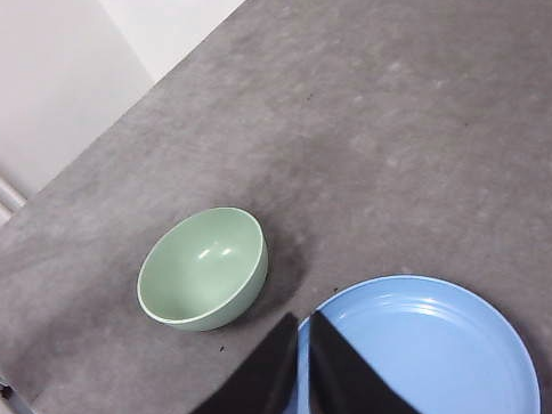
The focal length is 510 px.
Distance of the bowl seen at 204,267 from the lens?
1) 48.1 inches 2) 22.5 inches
2
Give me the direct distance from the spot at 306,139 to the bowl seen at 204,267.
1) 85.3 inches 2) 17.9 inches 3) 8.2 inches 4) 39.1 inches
3
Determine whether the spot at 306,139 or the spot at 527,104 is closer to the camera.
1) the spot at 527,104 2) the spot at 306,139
1
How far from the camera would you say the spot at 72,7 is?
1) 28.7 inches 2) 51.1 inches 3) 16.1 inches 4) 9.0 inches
2
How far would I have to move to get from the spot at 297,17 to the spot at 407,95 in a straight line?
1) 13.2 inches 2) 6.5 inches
1
